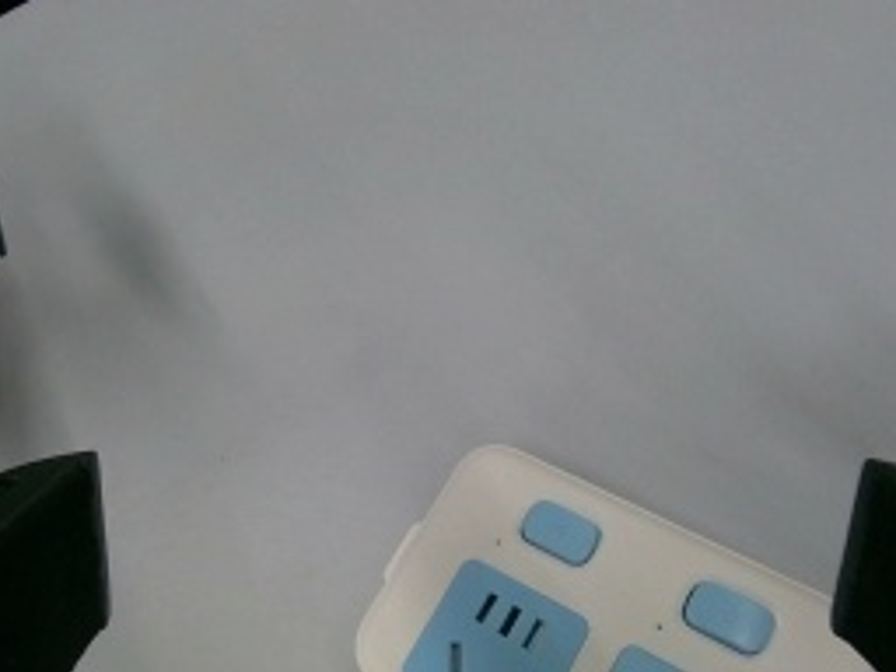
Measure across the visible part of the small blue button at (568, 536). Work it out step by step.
True size: about 1.7 cm
Opposite edges: (527, 515), (592, 548)
Size in the image = sqrt((592 - 527)^2 + (548 - 515)^2) = 73 px
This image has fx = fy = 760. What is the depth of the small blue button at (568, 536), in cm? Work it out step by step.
Depth = focal length * true size / size in the image = 760 * 1.7 / 73 = 17.7 cm
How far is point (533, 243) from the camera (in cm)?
26.0
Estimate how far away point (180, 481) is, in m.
0.251
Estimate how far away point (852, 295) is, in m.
0.224
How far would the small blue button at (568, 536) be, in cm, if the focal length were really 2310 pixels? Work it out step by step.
Depth = focal length * true size / size in the image = 2310 * 1.7 / 73 = 53.8 cm
